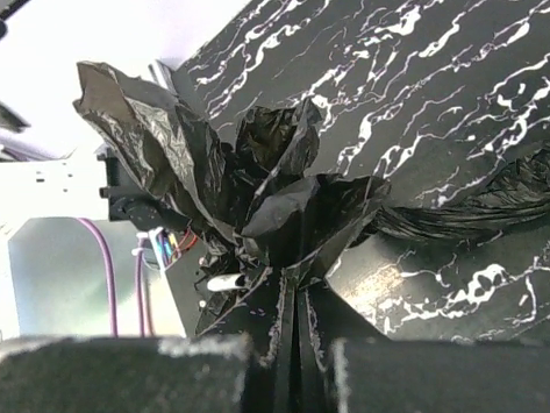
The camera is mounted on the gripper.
Question: camera to the surface at [315, 59] distance pls
Answer: 0.599 meters

Question: camera to the surface at [341, 155] distance pls
Answer: 0.540 meters

Question: camera to the surface at [313, 18] distance pls
Answer: 0.619 meters

Question: camera to the surface at [355, 87] distance pls
Answer: 0.553 meters

Question: camera to the surface at [485, 111] distance pls
Answer: 0.456 meters

